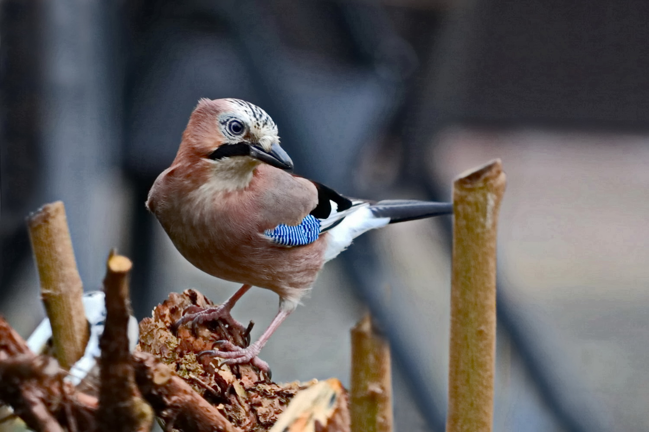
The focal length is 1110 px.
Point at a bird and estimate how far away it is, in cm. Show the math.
Location: (258, 214)
Opposite edges: (177, 152), (322, 263)
Span in pixels = √((322 - 177)² + (263 - 152)²) = 183 px
Physical span ≈ 12.0 cm
Depth = focal length · physical span / span in pixels = 1110 · 12.0 / 183 = 72.8 cm
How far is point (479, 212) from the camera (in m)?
0.502
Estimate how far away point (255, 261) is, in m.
0.761
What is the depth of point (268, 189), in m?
0.738
